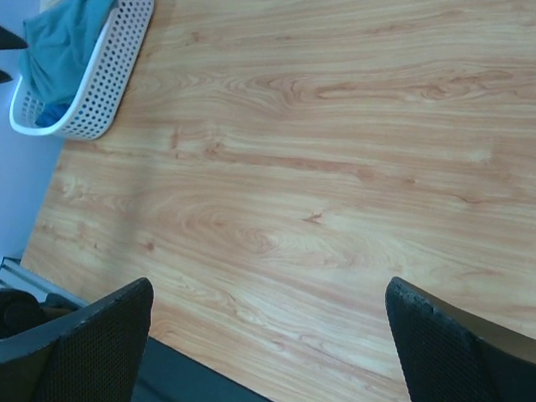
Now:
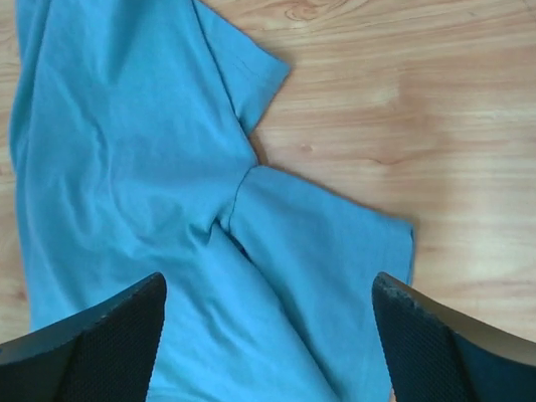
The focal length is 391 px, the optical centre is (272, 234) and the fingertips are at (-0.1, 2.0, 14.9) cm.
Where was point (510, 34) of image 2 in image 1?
out of view
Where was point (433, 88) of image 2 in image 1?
[517, 157]
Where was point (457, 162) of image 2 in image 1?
[525, 210]
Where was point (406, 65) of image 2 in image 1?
[500, 139]
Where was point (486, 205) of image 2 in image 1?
out of view
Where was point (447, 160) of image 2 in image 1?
[517, 207]
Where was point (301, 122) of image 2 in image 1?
[412, 162]
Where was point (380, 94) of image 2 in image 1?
[476, 154]
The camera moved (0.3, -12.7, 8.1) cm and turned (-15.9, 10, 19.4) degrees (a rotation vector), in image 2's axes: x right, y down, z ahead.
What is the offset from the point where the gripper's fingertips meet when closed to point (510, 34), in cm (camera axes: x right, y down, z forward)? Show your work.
In image 1: out of view, so can't triangulate
Depth by eye ≈ 23.4 cm
Right of the camera ≈ 14.5 cm
Down from the camera ≈ -12.2 cm
Offset = (right, down, depth) - fingertips = (14.5, -12.2, 23.4) - (-0.1, 2.0, 14.9) = (14.6, -14.2, 8.5) cm
Would closing now pinch that exact spot? no
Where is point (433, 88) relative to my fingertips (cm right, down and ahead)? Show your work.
In image 1: (517, 157)
Lens distortion: small
Without the rotation = (517, 157) rotated by (15.9, -10, -19.4) degrees = (397, -24)
Shift in y = -24 - 88 = -112 px
Pixels from centre = -24 - 234 = -258 px
Depth = (focal length * move down - pixels from centre * move ahead) / shift = (391 * (-12.7) - (-258) * 8.1) / (-112) = (-4965.7 - (-2089.8)) / (-112) = -2875.9 / (-112) = 25.7 cm
Right of the camera ≈ 10.8 cm
Down from the camera ≈ -9.7 cm
Offset = (right, down, depth) - fingertips = (10.8, -9.7, 25.7) - (-0.1, 2.0, 14.9) = (10.9, -11.7, 10.8) cm
Would closing now pinch that exact spot? no
